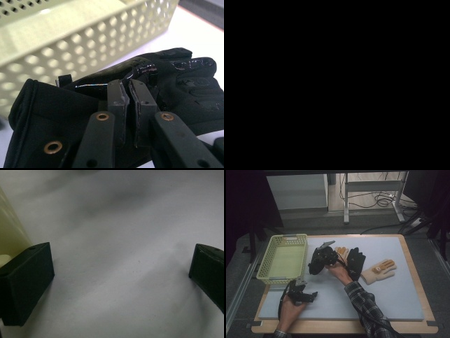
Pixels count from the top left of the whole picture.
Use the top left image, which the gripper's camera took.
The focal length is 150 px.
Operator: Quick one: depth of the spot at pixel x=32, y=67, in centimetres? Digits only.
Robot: 14.0
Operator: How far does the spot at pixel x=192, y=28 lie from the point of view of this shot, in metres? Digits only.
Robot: 0.258
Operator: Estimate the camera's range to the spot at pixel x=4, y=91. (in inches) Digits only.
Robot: 5.5
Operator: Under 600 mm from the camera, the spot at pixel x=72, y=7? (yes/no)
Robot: Yes
